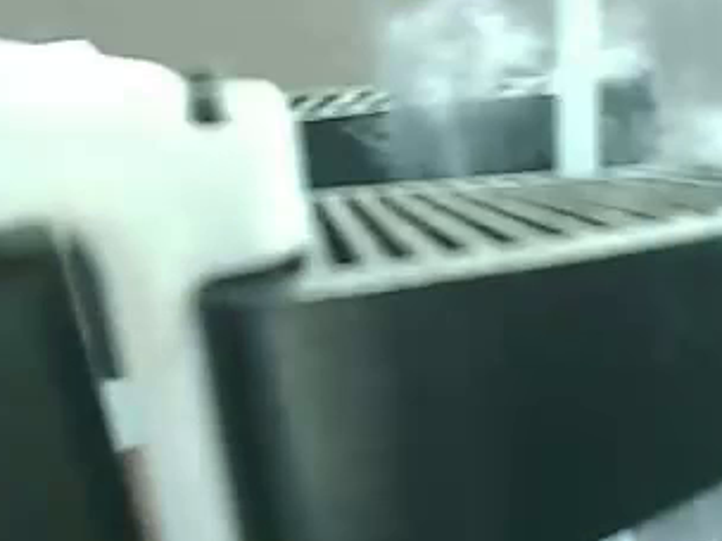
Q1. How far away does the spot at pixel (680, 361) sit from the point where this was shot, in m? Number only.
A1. 0.062

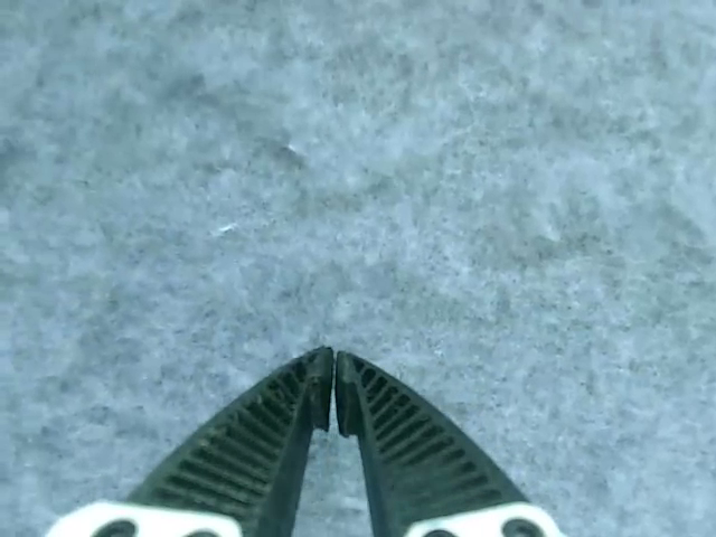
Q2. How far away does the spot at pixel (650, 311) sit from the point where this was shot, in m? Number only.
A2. 0.135

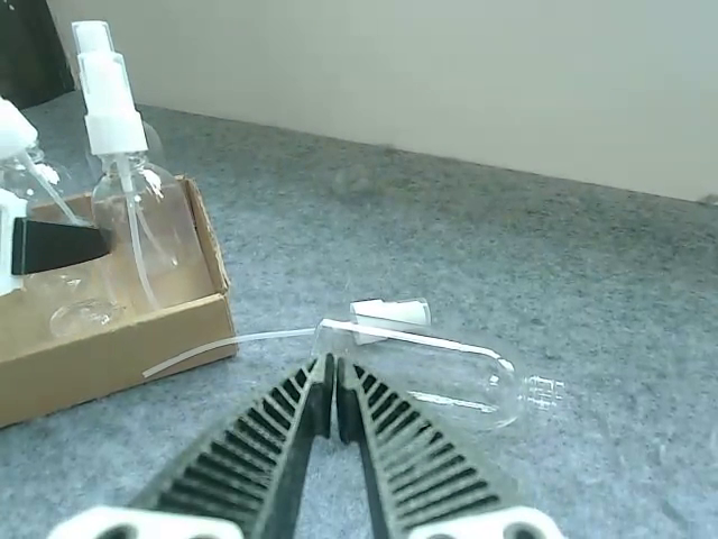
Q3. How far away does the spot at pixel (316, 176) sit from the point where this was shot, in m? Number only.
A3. 0.436

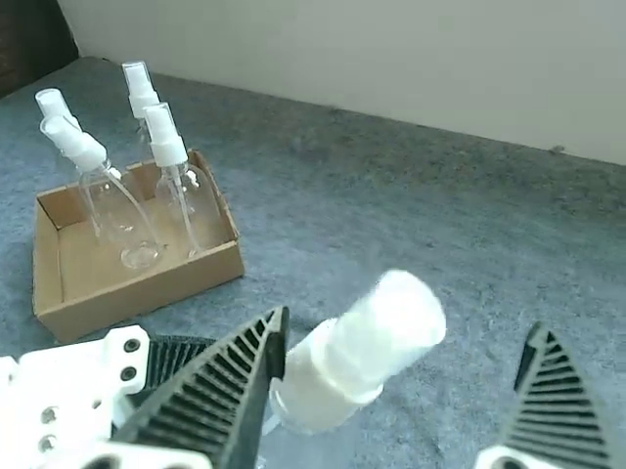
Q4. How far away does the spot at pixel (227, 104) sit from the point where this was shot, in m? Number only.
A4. 0.586

